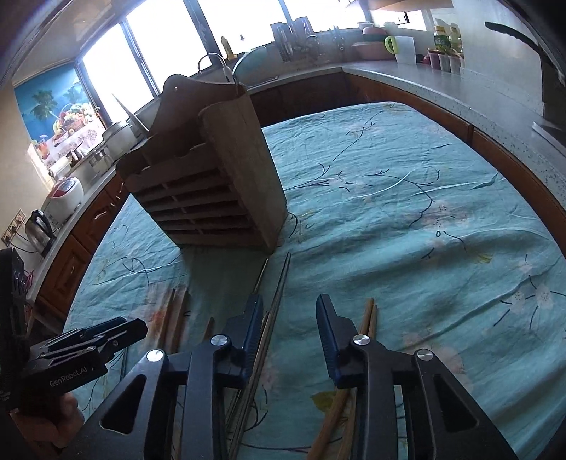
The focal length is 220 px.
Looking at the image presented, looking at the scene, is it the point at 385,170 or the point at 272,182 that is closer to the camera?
the point at 272,182

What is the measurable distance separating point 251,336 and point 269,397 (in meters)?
0.073

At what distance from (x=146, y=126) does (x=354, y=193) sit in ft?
6.685

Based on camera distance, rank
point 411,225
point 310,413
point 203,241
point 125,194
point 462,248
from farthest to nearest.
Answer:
point 125,194 → point 203,241 → point 411,225 → point 462,248 → point 310,413

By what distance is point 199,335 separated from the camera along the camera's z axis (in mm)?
166

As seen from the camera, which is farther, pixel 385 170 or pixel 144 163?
pixel 385 170

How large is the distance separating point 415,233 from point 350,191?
8.7 cm

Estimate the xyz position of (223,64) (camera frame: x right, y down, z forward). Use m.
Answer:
(-0.450, -1.246, 1.089)

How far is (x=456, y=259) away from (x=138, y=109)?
2.393m

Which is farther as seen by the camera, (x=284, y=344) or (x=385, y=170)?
(x=385, y=170)

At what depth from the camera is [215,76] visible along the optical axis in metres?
1.212

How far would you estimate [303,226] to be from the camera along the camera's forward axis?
0.699 ft

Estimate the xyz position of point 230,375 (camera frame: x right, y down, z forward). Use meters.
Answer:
(-0.020, 0.047, 0.066)

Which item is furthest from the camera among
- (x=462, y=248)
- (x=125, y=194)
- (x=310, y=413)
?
(x=125, y=194)

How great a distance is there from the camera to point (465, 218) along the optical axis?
0.507 feet

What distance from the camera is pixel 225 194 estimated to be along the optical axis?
0.159m

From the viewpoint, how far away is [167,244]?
274 millimetres

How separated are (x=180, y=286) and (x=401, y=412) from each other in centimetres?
22.9

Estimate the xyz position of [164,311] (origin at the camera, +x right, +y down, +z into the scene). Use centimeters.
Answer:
(-12.9, 7.2, 19.5)

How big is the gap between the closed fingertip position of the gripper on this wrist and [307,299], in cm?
3.6

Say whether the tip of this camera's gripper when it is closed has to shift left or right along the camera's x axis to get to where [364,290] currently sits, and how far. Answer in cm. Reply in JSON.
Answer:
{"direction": "right", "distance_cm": 5.5}

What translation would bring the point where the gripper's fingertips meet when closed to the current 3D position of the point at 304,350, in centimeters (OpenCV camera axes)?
(1.0, 3.7, 0.6)

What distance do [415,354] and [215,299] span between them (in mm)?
167

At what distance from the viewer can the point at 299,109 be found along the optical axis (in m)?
1.014

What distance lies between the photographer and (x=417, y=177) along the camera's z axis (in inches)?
8.19

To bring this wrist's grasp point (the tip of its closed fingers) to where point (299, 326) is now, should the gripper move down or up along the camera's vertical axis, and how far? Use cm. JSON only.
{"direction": "down", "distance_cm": 2.4}

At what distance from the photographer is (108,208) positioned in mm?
926
